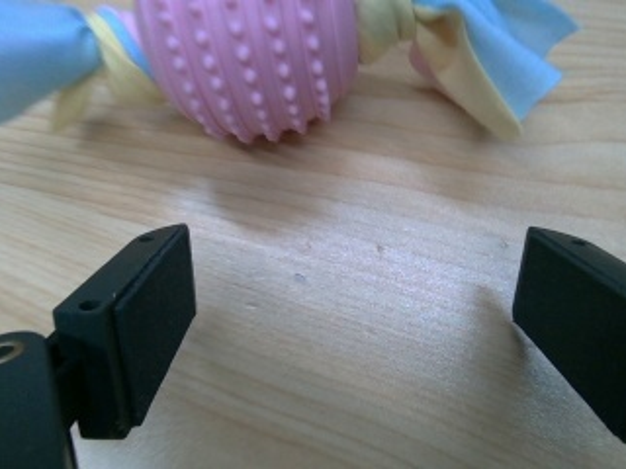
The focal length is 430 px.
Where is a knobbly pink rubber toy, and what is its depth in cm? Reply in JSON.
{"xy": [253, 79], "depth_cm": 9.4}
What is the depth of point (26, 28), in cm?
9.2
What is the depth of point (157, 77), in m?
0.100
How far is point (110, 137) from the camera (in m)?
0.130
